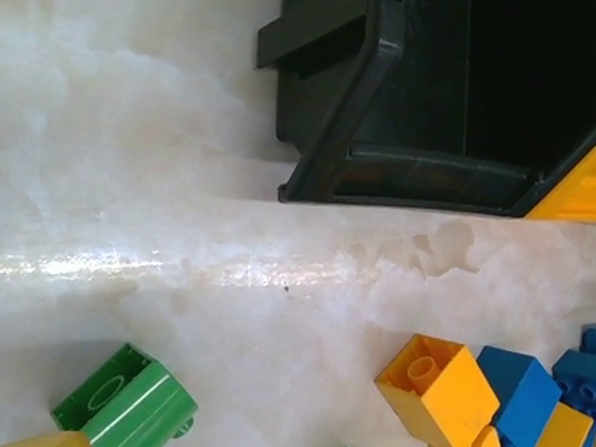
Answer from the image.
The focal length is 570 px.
Give your best guess for how wide the yellow brick near column 434, row 383 is. No need to be exact. It measures about 2 in.
closest to cam between the green lego near column 131, row 405 and the blue brick near column 521, row 382? Closer: the green lego
From the camera, how far is the yellow brick near column 434, row 383? No need to be exact. About 9 in from the camera.
